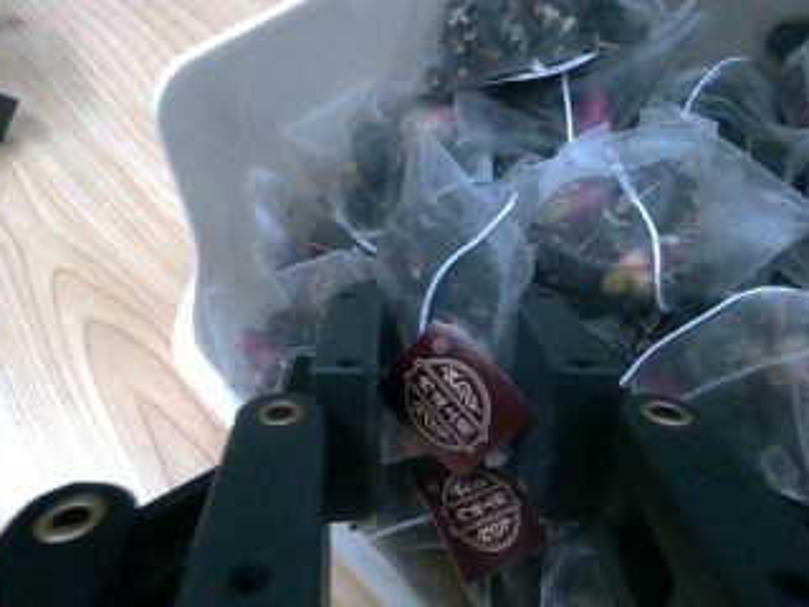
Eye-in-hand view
Give the position of the dark red tag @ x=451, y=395 in the camera frame (x forward, y right, z up), in cm. (8.2, 1.0, -1.4)
